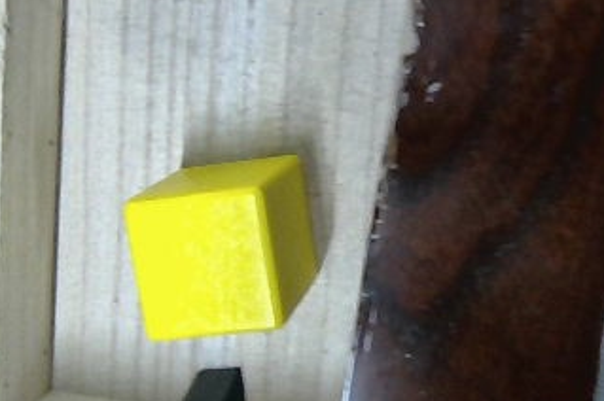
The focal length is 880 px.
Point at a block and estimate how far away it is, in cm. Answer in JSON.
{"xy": [218, 233], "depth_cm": 28.3}
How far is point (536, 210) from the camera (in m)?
0.203
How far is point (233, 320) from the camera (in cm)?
28.6
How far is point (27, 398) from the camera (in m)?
0.341
